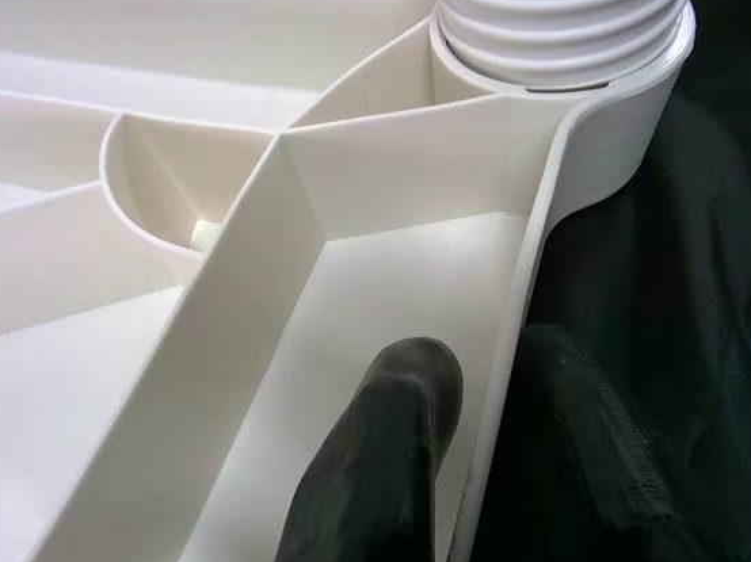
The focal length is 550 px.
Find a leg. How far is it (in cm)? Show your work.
Location: (567, 33)
Edge pixels: (446, 41), (666, 41)
Span in pixels = 666 − 446 = 220 px
Physical span ≈ 4.4 cm
Depth = focal length × physical span ÷ span in pixels = 550 × 4.4 ÷ 220 = 11.0 cm
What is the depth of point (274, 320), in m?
0.141
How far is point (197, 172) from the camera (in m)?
0.140
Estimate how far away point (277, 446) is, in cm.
12.8
